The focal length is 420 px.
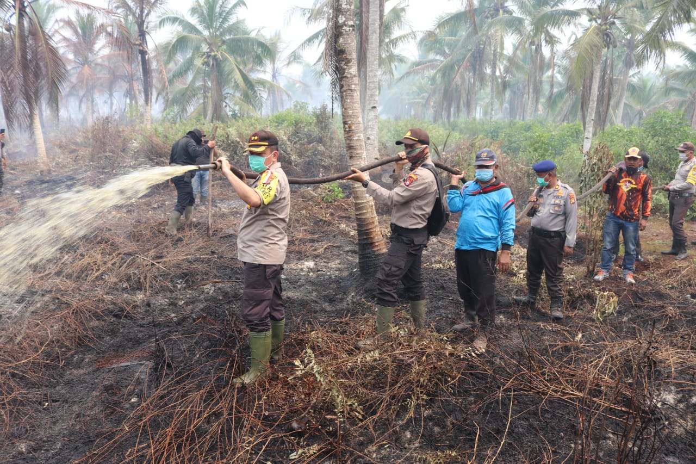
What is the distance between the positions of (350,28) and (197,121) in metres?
17.8

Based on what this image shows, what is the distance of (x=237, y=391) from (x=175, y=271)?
3165mm

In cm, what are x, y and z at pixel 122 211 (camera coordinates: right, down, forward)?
(-527, -48, 991)

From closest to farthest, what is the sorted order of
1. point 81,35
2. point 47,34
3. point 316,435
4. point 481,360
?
point 316,435, point 481,360, point 47,34, point 81,35

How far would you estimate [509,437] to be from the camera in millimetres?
2914

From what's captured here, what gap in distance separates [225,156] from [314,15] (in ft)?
30.3

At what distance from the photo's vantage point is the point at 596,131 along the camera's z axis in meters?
19.5

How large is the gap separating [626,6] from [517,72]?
17.7m

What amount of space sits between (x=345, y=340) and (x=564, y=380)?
6.01 feet

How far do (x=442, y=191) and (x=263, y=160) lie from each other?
5.57 feet

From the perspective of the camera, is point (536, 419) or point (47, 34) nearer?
point (536, 419)

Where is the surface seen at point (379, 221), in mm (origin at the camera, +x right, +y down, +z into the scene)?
(678, -236, 9195)

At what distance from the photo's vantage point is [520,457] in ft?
8.96

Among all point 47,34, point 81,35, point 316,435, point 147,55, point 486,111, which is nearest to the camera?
point 316,435

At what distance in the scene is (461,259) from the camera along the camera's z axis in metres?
4.27

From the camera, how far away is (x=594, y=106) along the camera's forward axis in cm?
1602

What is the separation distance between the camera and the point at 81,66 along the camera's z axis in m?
35.2

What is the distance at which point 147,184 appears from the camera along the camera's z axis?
3.72m

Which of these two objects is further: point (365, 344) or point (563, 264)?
point (563, 264)

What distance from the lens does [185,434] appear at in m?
2.79

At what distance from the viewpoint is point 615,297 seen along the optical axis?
4801 millimetres

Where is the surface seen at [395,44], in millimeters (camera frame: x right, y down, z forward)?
(2673, -10510, 23812)
